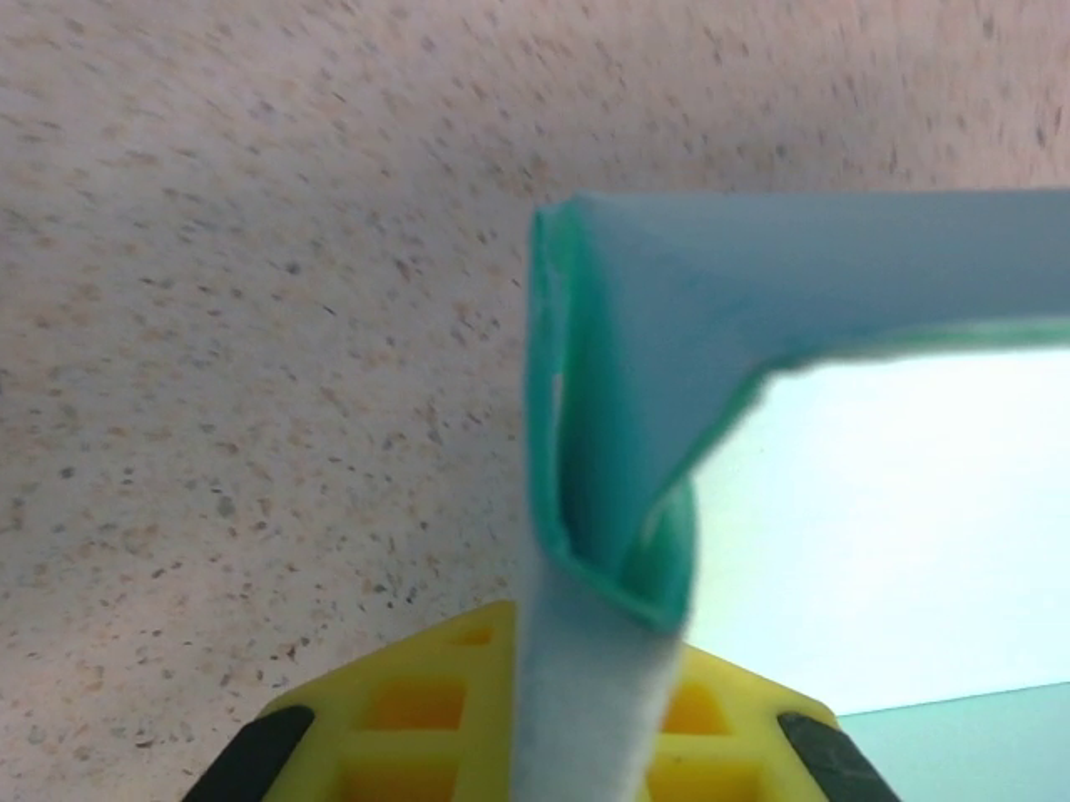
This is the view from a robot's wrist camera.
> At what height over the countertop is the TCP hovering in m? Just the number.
0.074
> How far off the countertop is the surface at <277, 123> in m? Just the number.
0.000
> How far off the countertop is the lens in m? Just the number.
0.169
